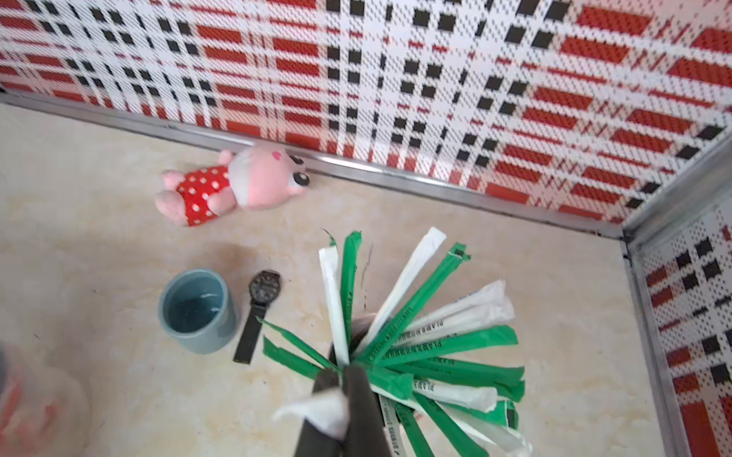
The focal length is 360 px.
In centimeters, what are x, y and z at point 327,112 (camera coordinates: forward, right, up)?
(58.2, -6.5, 18.0)

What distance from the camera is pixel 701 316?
0.511 metres

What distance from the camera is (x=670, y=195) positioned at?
540 millimetres

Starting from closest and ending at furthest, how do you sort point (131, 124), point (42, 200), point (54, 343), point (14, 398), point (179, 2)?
point (14, 398), point (54, 343), point (179, 2), point (42, 200), point (131, 124)

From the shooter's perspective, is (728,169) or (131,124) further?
(131,124)

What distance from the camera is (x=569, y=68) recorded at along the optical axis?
43.8 centimetres

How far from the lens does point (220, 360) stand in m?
0.442

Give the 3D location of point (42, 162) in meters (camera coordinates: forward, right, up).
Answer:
(0.549, -0.536, 0.102)

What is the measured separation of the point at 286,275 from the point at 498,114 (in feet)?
1.191

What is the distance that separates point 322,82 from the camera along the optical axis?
1.740 ft

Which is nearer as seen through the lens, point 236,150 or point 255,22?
point 255,22

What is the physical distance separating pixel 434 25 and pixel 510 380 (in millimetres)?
363

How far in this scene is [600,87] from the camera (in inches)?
17.68

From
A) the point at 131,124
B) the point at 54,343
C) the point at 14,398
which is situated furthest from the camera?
the point at 131,124

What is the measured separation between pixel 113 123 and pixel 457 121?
0.607 m

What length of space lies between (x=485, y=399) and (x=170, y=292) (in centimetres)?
33.7

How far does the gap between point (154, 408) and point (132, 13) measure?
0.499 m

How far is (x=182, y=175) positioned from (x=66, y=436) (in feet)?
1.010

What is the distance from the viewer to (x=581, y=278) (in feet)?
1.786

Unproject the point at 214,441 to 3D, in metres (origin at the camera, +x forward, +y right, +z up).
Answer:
(0.404, -0.167, -0.214)

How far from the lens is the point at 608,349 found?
49.9 centimetres

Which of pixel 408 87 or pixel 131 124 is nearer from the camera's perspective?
pixel 408 87

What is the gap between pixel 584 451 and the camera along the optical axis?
1.445ft
